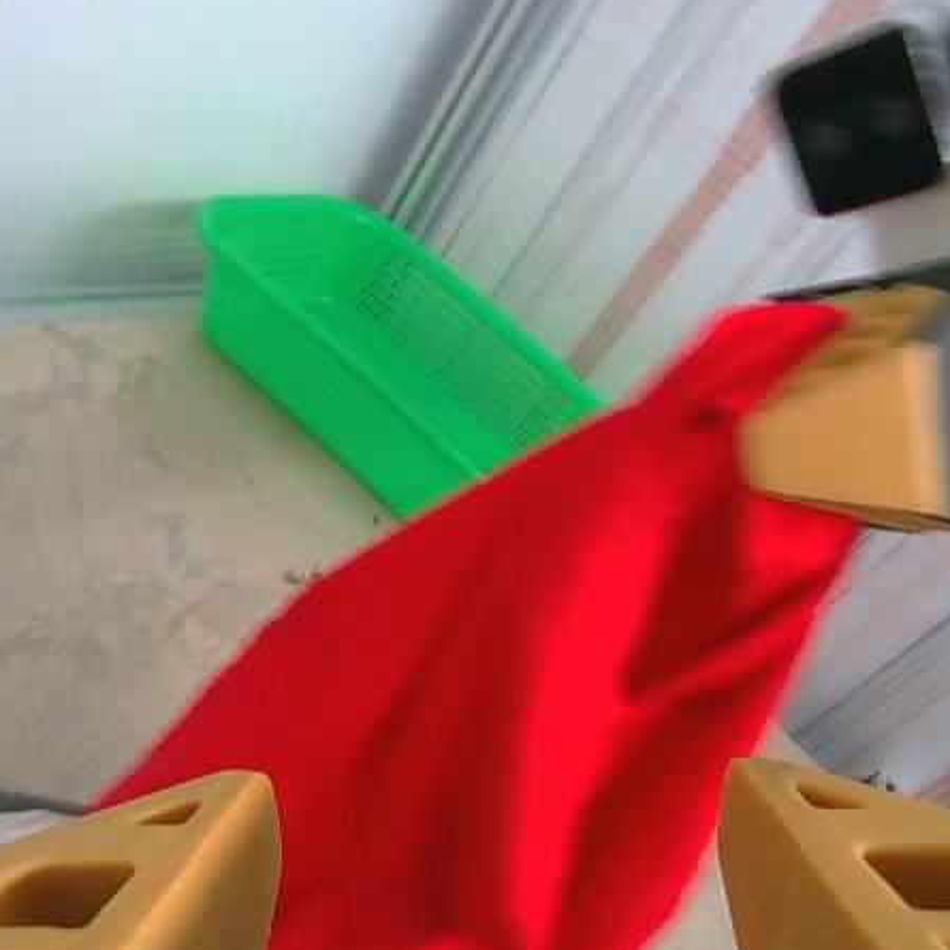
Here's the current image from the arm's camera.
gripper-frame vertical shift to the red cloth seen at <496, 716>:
Down 1.9 in.
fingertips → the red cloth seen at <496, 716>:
3.4 in.
